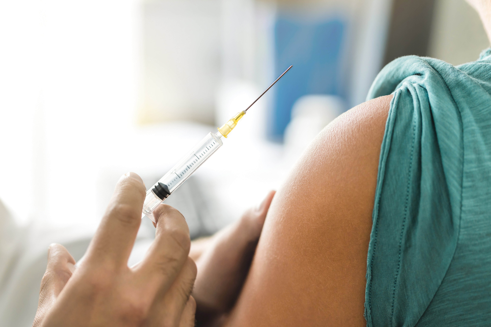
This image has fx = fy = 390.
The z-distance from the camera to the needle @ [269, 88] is 199 mm.
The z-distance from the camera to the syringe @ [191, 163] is 217 mm.
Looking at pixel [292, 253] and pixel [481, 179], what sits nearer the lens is pixel [481, 179].
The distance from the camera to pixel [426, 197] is 147 mm.
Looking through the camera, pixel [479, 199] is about 141 mm away.
